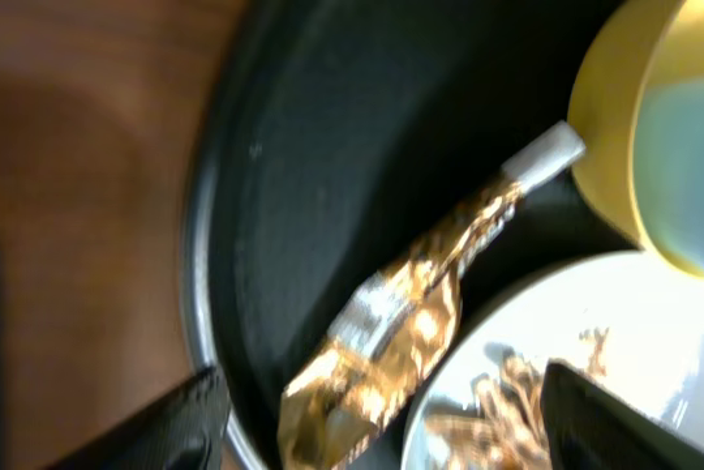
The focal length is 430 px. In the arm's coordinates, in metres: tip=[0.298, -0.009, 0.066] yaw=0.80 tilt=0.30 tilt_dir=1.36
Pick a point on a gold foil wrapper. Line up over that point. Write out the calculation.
Gold foil wrapper: pixel (420, 320)
Where the gripper would land: (337, 269)
Offset right in the picture: about 0.025 m
Offset up in the picture: about -0.012 m
Picture right, in the arm's axes = (cos(yaw), sin(yaw)) = (cos(0.80), sin(0.80)) = (0.697, 0.717)
Picture up, in the arm's axes = (-sin(yaw), cos(yaw)) = (-0.717, 0.697)
Move = offset right * picture right + offset up * picture up = 0.025 * (0.697, 0.717) + (-0.012) * (-0.717, 0.697) = (0.026, 0.010) m
Target = tip + move = (0.298, -0.009) + (0.026, 0.010) = (0.324, 0.001) m
Distance to move = sqrt(0.026^2 + 0.010^2) = 0.028 m
Already lined up (within 0.02 m)? 0.028 >= 0.02, so no
